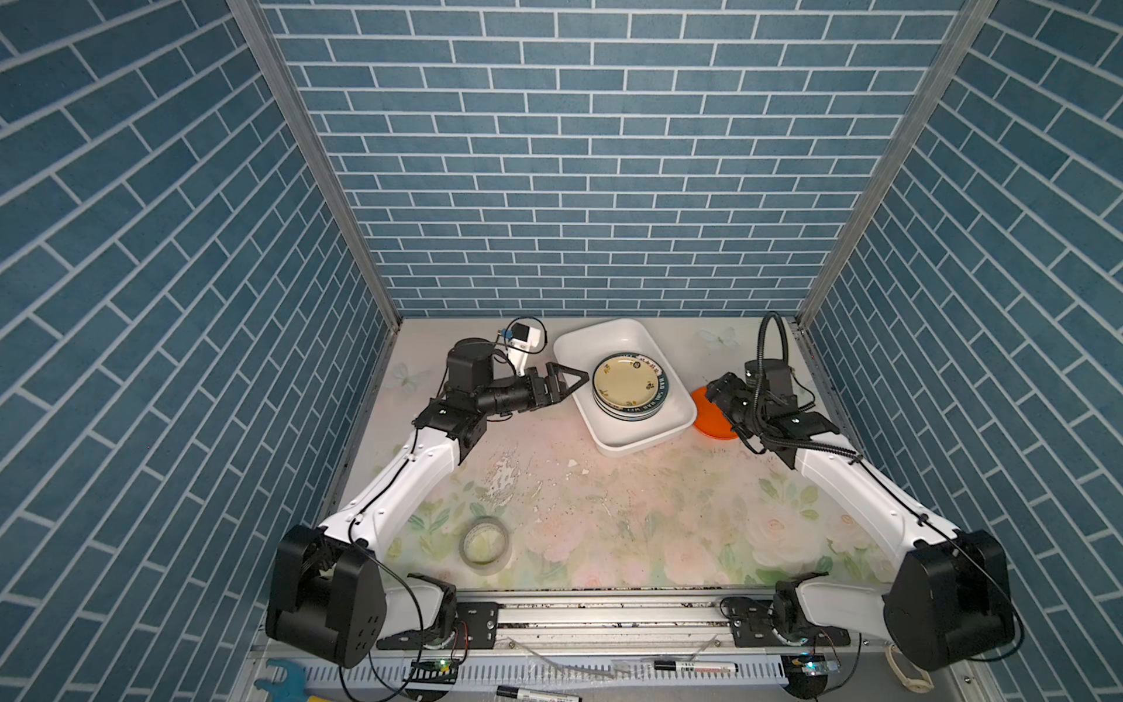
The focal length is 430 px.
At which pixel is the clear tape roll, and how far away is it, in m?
(485, 543), 0.847 m
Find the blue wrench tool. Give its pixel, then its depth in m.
(293, 688), 0.687 m
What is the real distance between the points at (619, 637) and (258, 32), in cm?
121.1
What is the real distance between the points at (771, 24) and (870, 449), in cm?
90.2
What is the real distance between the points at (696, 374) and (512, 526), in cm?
58.9
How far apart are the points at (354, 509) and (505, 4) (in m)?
0.81
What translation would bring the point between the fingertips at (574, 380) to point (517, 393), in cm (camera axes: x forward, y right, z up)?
-7.6, -8.9, -1.7
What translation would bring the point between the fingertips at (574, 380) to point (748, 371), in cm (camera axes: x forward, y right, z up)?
-9.0, 27.6, 1.9
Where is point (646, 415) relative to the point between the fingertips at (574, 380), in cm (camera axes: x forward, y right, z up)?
23.5, 16.3, -9.3
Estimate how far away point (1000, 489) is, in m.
0.68
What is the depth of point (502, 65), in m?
0.80
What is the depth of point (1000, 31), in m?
0.70
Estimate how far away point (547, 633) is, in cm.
74.5
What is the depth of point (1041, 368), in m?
0.62
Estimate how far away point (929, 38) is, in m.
0.77
